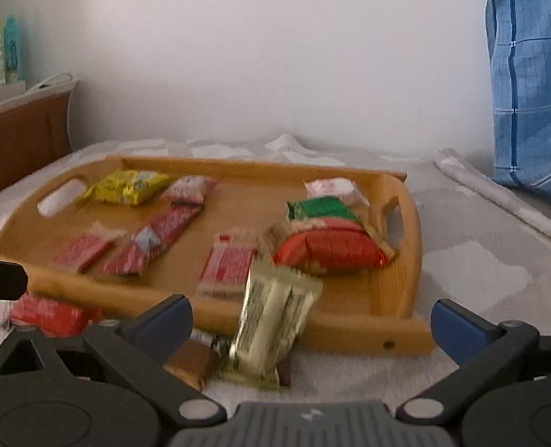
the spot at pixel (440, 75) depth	55.1 cm
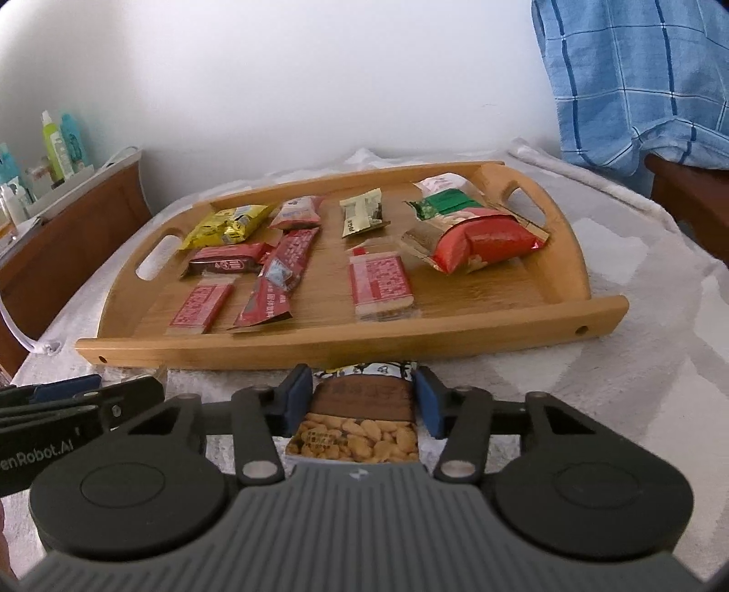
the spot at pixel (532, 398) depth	8.2 cm
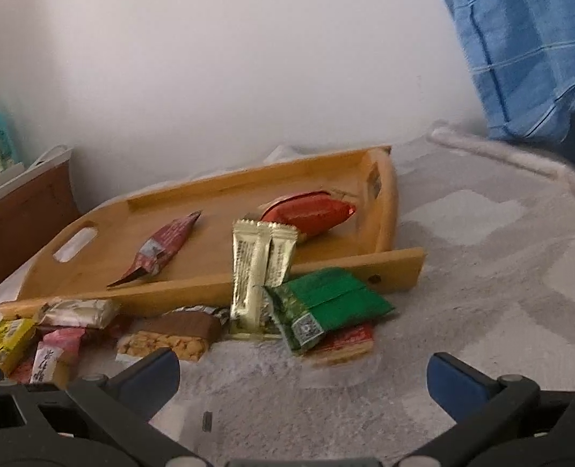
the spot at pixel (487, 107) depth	54.1 cm
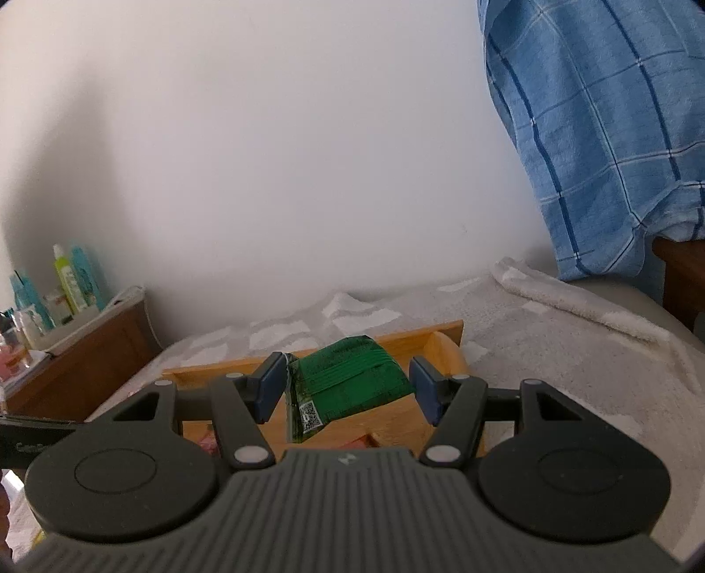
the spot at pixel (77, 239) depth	68.7 cm
